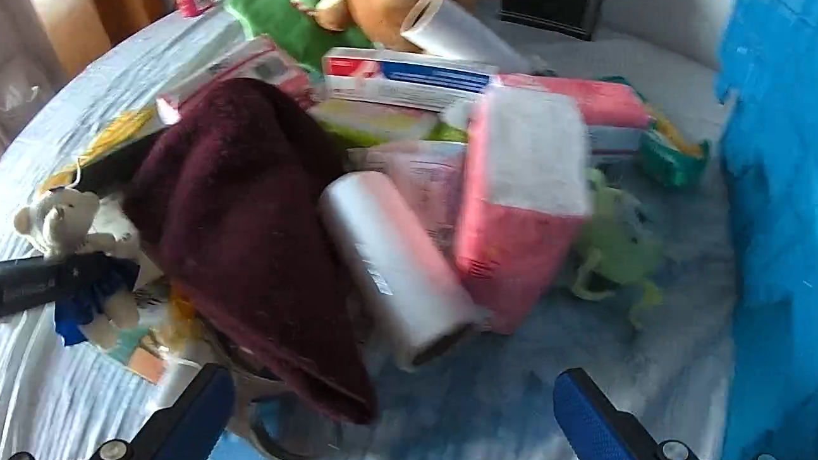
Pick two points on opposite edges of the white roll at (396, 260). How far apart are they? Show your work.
Real span ~ 4.1 cm
Edge pixels: (359, 287), (430, 238)
Apparent span = sqrt((430 - 359)**2 + (287 - 238)**2) = 86 px
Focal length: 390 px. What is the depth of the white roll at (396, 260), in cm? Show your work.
Distance = focal length * real span / apparent span = 390 * 4.1 / 86 = 18.6 cm
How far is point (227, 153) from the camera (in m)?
0.200
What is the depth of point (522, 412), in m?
0.202
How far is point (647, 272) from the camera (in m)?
0.213
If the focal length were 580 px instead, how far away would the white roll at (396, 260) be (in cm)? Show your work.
Distance = focal length * real span / apparent span = 580 * 4.1 / 86 = 27.7 cm
